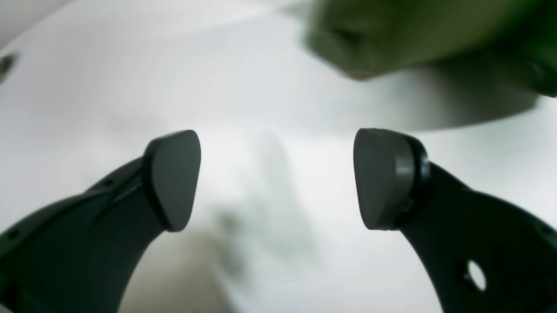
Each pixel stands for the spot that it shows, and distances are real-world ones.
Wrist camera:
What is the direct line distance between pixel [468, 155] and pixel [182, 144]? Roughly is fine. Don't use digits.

twenty-one centimetres

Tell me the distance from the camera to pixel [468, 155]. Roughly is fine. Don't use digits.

nineteen centimetres

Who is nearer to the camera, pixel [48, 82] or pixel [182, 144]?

pixel [182, 144]

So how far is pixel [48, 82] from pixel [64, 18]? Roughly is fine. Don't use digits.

sixteen centimetres

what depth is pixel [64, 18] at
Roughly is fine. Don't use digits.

forty-three centimetres

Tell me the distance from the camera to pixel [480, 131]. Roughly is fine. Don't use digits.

nineteen centimetres

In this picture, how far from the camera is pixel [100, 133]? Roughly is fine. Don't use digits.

thirty centimetres

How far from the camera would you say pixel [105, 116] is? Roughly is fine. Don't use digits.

thirty-one centimetres

